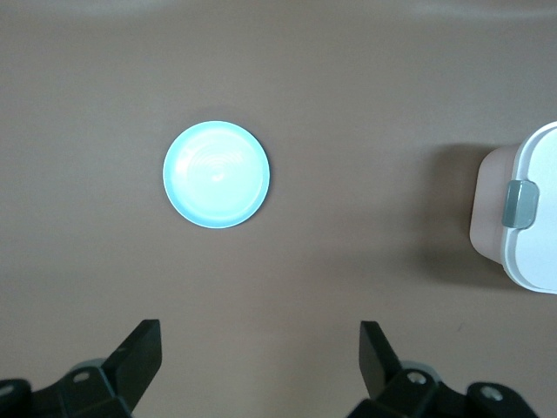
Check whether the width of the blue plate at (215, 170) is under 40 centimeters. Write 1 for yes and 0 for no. 1
